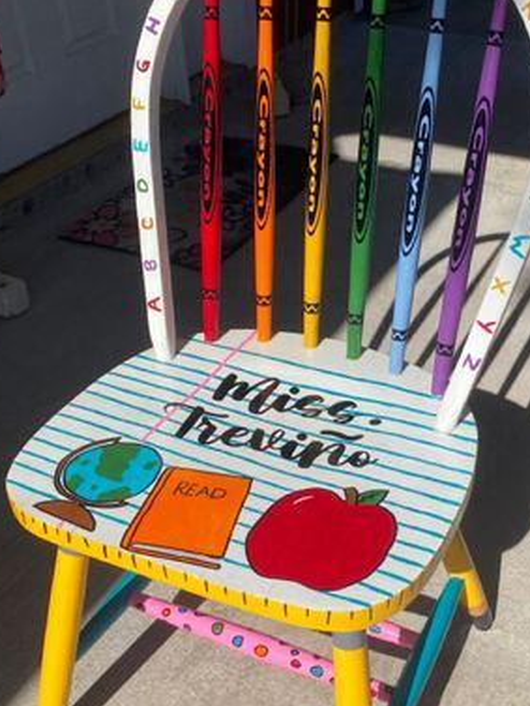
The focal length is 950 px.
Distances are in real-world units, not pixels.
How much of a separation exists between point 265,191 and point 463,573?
0.72 meters

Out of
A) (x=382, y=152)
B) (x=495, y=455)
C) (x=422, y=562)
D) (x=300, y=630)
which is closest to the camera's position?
(x=422, y=562)

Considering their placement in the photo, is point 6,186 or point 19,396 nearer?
point 19,396

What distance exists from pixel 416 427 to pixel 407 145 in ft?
8.50

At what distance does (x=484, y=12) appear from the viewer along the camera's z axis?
5.40 metres

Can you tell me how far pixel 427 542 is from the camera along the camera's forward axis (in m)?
1.19

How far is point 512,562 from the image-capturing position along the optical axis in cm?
189

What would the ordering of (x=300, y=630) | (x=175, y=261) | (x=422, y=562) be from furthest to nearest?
(x=175, y=261), (x=300, y=630), (x=422, y=562)

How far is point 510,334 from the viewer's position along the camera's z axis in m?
2.62

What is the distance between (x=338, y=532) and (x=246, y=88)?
11.7 feet

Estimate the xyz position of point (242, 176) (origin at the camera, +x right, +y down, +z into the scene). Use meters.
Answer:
(-0.08, -0.64, 3.56)

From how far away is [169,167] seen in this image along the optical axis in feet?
12.3

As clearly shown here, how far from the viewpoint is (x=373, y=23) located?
1267 mm

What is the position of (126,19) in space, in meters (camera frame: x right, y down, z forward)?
(-0.54, -1.30, 3.87)

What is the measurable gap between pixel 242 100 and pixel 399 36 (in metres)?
1.12

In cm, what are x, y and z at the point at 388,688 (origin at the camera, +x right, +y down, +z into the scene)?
(20, 53, 146)

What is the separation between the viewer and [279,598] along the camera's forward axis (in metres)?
1.12

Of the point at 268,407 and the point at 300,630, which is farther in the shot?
the point at 300,630

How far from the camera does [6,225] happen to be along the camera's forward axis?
129 inches

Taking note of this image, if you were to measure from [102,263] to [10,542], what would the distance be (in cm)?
128

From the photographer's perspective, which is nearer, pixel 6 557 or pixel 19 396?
pixel 6 557

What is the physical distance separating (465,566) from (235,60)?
11.6 feet

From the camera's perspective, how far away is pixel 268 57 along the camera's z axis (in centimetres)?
137
